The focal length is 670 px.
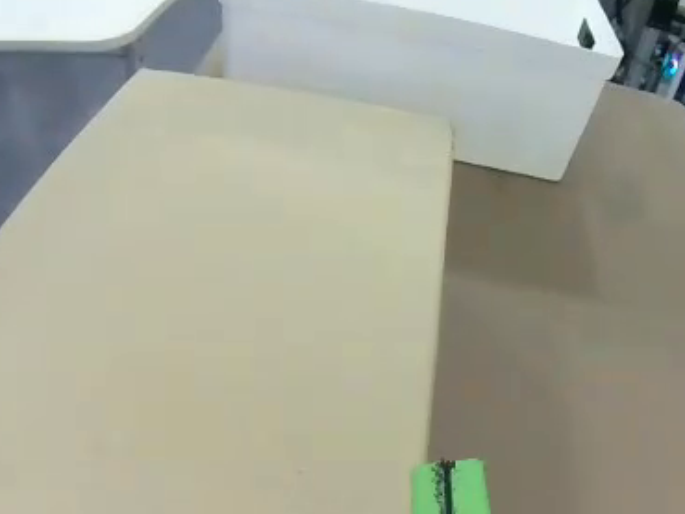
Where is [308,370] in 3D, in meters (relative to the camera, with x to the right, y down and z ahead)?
(-0.014, 0.045, 0.261)

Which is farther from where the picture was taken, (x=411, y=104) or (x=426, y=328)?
(x=411, y=104)

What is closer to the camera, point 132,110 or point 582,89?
point 132,110

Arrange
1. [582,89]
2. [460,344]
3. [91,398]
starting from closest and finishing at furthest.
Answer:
1. [91,398]
2. [460,344]
3. [582,89]

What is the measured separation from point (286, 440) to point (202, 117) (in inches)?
8.93

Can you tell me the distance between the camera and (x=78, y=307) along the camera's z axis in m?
0.271

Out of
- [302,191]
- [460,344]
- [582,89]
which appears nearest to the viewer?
[302,191]

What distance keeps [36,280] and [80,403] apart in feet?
0.241

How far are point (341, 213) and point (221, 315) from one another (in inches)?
3.57

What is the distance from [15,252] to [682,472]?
16.13 inches

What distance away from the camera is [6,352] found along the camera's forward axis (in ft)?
0.809

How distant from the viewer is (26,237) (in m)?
0.298

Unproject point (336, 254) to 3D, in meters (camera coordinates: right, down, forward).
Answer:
(-0.003, -0.001, 0.315)

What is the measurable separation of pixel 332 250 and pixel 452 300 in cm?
18.3

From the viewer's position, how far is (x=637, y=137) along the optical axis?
0.722 metres

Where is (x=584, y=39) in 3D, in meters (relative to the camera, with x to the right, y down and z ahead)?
(0.246, -0.232, 0.644)

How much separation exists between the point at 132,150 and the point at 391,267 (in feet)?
0.531

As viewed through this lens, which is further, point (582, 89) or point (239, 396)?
point (582, 89)

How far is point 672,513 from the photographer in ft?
1.165

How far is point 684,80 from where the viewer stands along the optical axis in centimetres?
245.0

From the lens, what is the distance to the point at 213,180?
0.348 metres

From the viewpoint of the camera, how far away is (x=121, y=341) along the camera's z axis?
10.28 inches

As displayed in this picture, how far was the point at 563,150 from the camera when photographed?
23.50 inches
